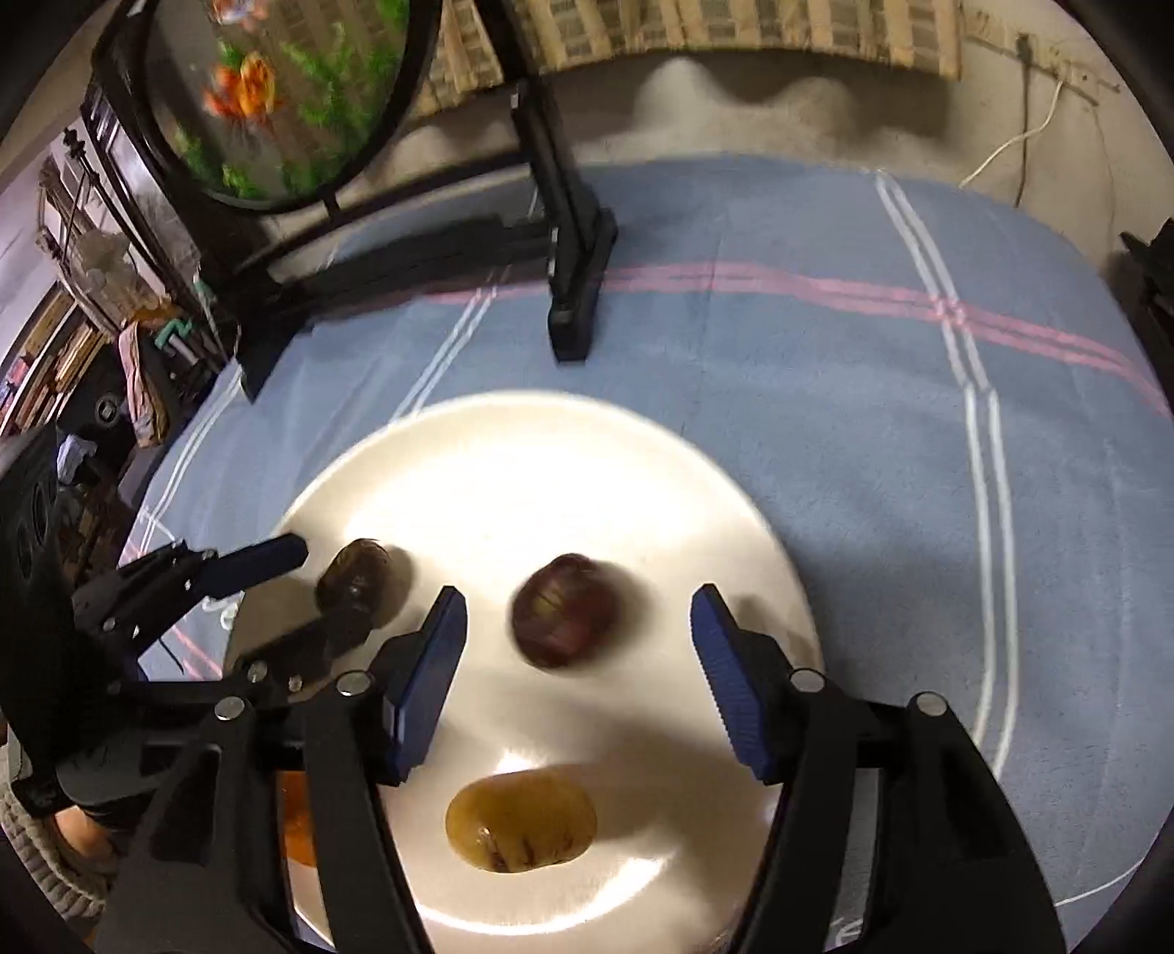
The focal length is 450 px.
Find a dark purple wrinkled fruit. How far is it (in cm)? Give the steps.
Pixel: (560, 614)
Edges: (517, 644), (608, 580)
Size in the image = sqrt((608 - 517)**2 + (644 - 580)**2) = 111 px
Real size ~ 3.9 cm
Depth = focal length * real size / size in the image = 450 * 3.9 / 111 = 15.8 cm
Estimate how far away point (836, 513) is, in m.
0.15
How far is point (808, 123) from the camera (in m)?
0.55
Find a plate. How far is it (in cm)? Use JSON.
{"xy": [483, 488], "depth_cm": 20.1}
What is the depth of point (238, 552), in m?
0.15
